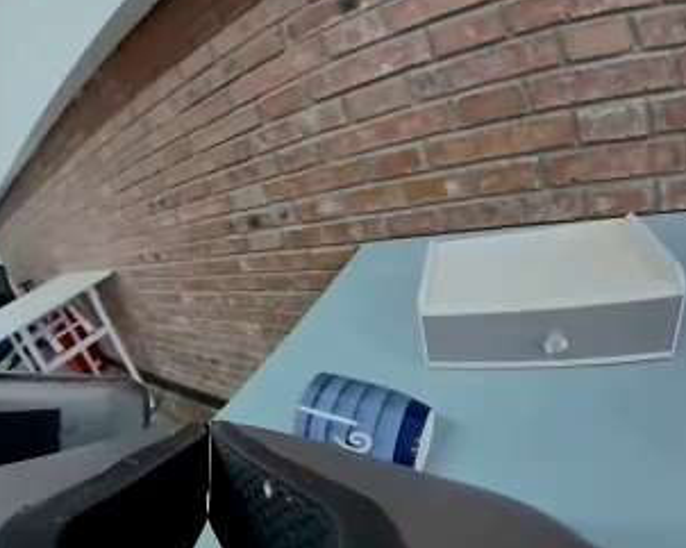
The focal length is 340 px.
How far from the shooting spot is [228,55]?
2.030 feet

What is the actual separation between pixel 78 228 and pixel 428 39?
1.544 m

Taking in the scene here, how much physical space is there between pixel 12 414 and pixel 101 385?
3.2cm

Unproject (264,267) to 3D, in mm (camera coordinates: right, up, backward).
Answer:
(-199, 17, -882)

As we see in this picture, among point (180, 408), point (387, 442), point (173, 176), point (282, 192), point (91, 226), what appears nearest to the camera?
point (387, 442)

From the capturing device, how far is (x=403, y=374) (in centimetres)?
37.5

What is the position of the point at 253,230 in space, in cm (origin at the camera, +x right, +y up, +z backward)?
(-21.8, 10.9, -83.7)

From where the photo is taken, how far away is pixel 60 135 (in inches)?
38.37

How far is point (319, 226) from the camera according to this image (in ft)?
2.484

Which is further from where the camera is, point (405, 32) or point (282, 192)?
point (282, 192)

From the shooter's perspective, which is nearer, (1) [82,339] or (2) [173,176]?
(2) [173,176]

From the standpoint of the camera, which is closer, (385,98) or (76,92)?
(385,98)

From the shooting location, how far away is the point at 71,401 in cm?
8.3

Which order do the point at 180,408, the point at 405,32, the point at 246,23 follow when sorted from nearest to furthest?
1. the point at 405,32
2. the point at 246,23
3. the point at 180,408

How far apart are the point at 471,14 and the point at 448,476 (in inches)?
22.85

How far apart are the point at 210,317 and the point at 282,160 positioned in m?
0.647

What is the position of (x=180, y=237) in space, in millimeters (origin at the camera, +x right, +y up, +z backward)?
(-489, 112, -965)

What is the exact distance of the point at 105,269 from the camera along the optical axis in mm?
1300

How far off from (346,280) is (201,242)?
54.1 centimetres

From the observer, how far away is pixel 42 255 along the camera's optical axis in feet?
5.485

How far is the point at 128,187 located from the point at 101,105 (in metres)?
0.290

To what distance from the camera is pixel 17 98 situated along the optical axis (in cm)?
77.7

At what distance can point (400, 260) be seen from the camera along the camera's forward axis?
0.614 m
